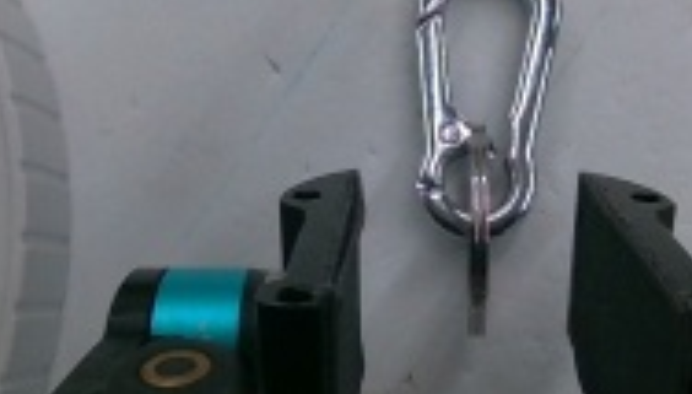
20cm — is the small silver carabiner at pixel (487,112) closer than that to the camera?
yes
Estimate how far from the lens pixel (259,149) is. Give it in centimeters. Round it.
Its depth is about 13cm.
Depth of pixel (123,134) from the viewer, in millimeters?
About 129mm from the camera.
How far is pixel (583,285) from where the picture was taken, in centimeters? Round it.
10cm, roughly.
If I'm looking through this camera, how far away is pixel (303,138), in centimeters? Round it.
Close to 13cm.
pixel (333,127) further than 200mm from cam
no
